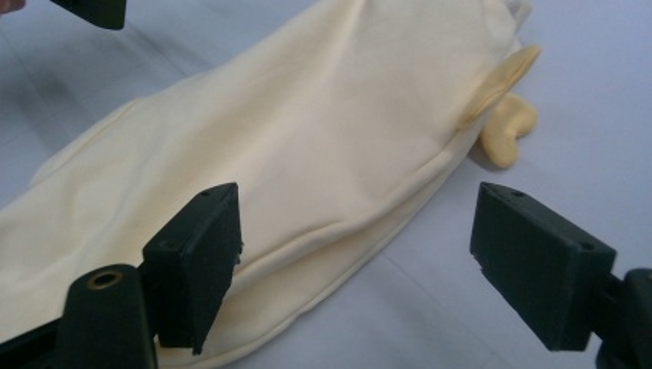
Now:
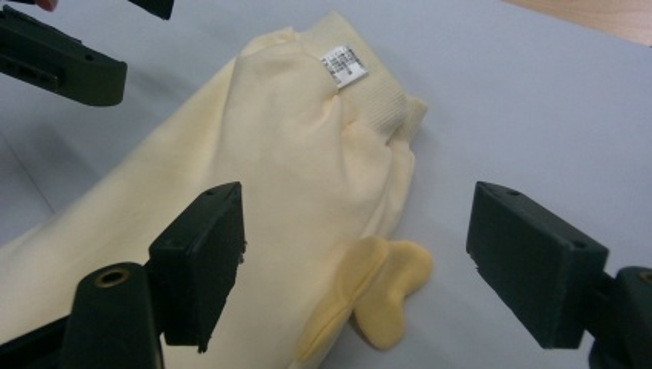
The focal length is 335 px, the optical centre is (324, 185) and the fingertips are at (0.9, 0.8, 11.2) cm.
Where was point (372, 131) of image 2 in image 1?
[501, 4]
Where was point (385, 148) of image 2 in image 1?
[511, 16]
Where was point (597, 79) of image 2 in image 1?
out of view
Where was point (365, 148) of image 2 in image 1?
[496, 12]
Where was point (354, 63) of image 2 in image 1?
out of view
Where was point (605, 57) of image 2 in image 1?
out of view
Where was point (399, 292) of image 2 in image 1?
[512, 130]
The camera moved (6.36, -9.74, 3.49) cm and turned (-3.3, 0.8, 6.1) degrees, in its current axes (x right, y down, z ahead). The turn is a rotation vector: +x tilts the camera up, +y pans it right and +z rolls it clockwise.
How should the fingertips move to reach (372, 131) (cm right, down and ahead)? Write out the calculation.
Same point in image 1: (501, 4)
Lens distortion: small
Without the rotation = (501, 4) rotated by (3.3, -0.8, -6.1) degrees = (479, -39)
Shift in y = -39 − 131 = -170 px
Pixels from centre = -39 − 185 = -224 px
Depth = (focal length × move down − pixels from centre × move ahead) / shift = (335 × (-9.74) − (-224) × 3.49) / (-170) = (-3262.9 − (-781.76)) / (-170) = -2481.14 / (-170) = 14.6 cm
Right of the camera = (x − centre x) × depth / focal length = (372 − 324) × 14.6 / 335 = 2.1 cm
Down from the camera = (y − centre y) × depth / focal length = (131 − 185) × 14.6 / 335 = -2.4 cm
Offset = (right, down, depth) − fingertips = (2.1, -2.4, 14.6) − (0.9, 0.8, 11.2) = (1.2, -3.2, 3.4) cm
Between the fingers? no
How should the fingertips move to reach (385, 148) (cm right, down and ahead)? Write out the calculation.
Same point in image 1: (511, 16)
Lens distortion: small
Without the rotation = (511, 16) rotated by (3.3, -0.8, -6.1) degrees = (491, -27)
Shift in y = -27 − 148 = -175 px
Pixels from centre = -27 − 185 = -212 px
Depth = (focal length × move down − pixels from centre × move ahead) / shift = (335 × (-9.74) − (-212) × 3.49) / (-175) = (-3262.9 − (-739.88)) / (-175) = -2523.02 / (-175) = 14.4 cm
Right of the camera = (x − centre x) × depth / focal length = (385 − 324) × 14.4 / 335 = 2.6 cm
Down from the camera = (y − centre y) × depth / focal length = (148 − 185) × 14.4 / 335 = -1.6 cm
Offset = (right, down, depth) − fingertips = (2.6, -1.6, 14.4) − (0.9, 0.8, 11.2) = (1.7, -2.4, 3.2) cm
Between the fingers? no
